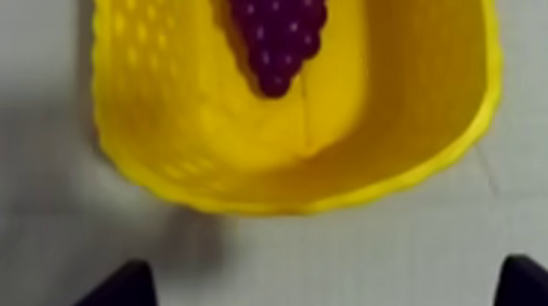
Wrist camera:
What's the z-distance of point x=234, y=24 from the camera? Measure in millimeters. 345
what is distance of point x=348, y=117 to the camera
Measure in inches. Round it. 15
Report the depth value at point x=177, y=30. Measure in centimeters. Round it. 35
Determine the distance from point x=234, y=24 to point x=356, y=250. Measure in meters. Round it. 0.15
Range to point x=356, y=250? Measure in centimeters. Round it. 37
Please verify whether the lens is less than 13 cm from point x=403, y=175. nope
